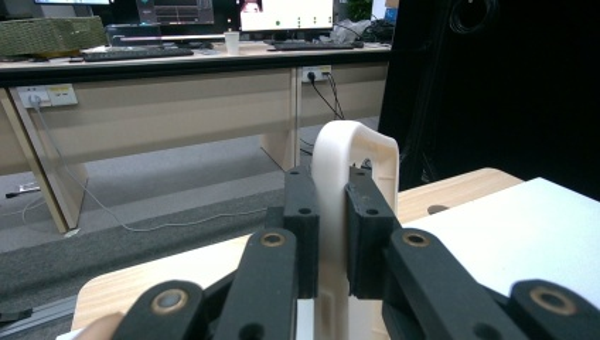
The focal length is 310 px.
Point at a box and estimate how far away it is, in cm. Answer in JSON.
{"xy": [47, 36], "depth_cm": 120.1}
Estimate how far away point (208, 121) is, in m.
1.469
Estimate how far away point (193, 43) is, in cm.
163.8
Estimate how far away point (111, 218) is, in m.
1.497
